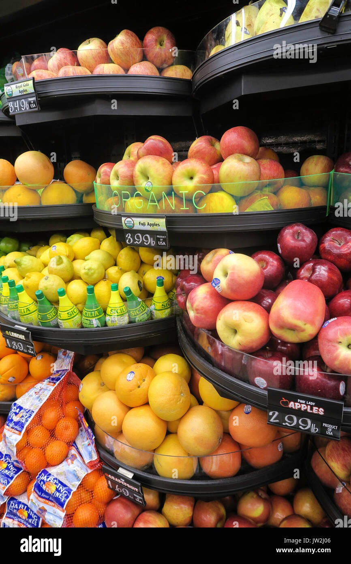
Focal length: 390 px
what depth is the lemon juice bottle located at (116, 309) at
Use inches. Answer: Depth: 33.1 inches.
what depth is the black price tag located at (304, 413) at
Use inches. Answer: Depth: 20.9 inches.
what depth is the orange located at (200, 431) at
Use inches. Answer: Depth: 28.0 inches.
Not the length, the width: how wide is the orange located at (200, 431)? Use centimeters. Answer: Looks like 8.2 centimeters.
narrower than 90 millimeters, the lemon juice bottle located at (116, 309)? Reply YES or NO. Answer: YES
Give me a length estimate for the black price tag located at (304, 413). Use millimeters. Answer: Roughly 103 millimeters at its longest.
